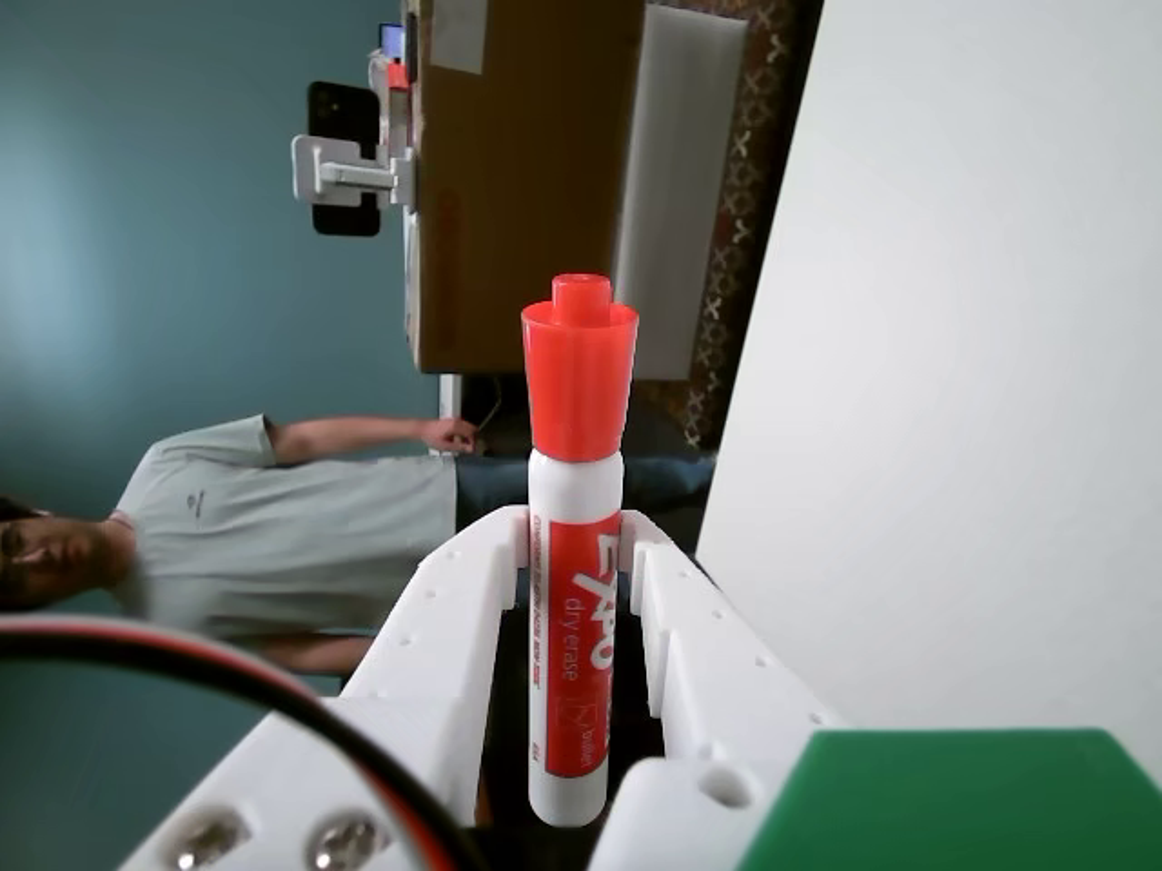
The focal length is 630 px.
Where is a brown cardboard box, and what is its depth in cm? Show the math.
Pixel: (521, 137)
Opposite edges: (418, 185), (620, 185)
Apparent size = 620 - 418 = 202 px
Physical size: about 22.2 cm
Depth = focal length * physical size / apparent size = 630 * 22.2 / 202 = 69.2 cm
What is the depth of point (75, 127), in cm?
198.7
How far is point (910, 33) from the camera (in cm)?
29.0
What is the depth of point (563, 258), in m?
0.738
